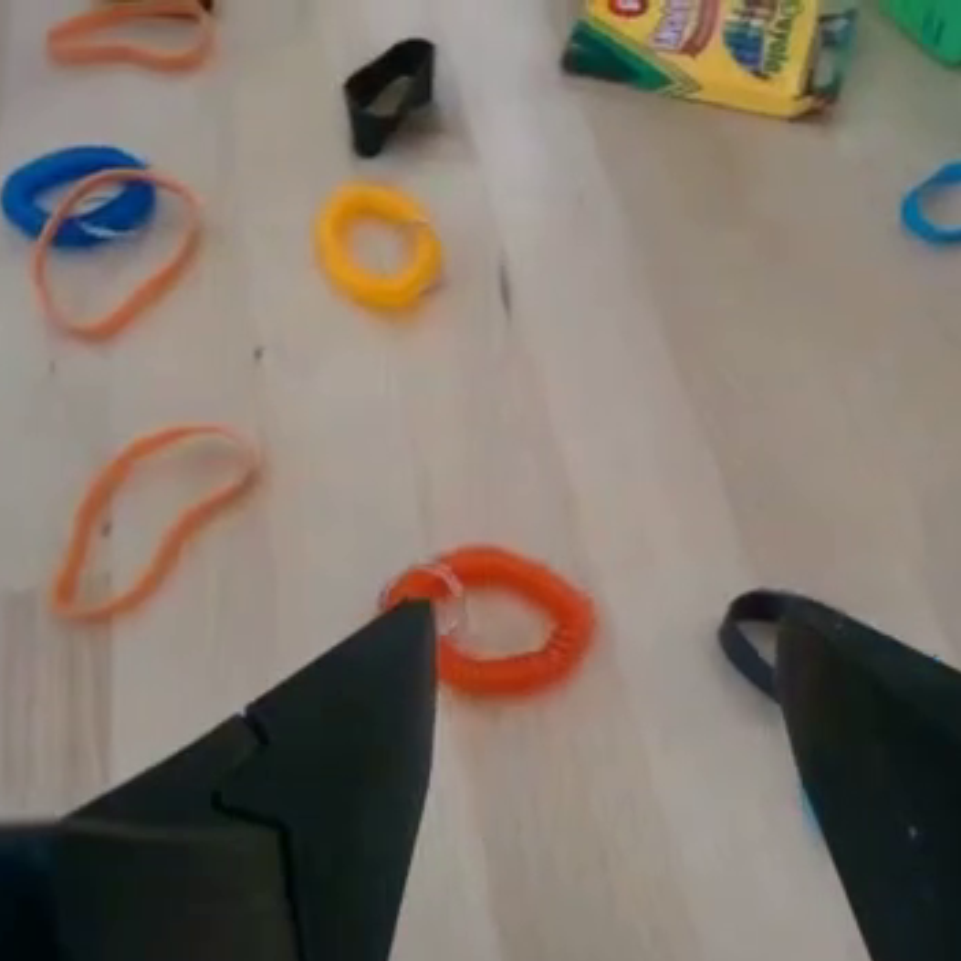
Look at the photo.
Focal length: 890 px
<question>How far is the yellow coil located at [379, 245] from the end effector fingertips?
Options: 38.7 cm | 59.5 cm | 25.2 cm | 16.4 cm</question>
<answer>25.2 cm</answer>
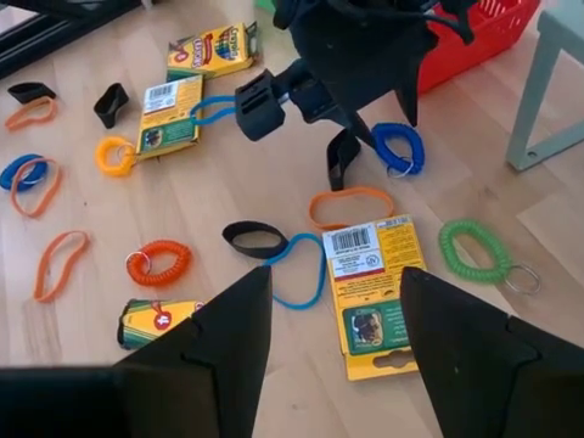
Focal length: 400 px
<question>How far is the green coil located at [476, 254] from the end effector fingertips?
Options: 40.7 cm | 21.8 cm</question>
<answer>21.8 cm</answer>
